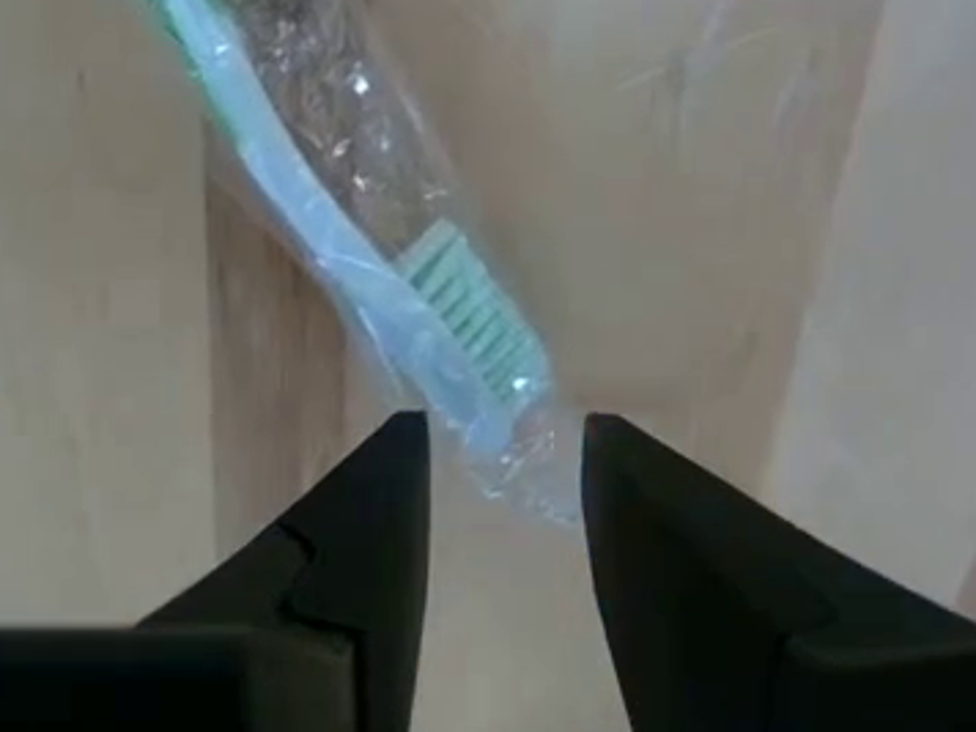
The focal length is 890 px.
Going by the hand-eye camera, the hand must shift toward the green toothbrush up.
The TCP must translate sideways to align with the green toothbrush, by 1.1 in left.
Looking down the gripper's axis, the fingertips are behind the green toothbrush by 0.6 in.
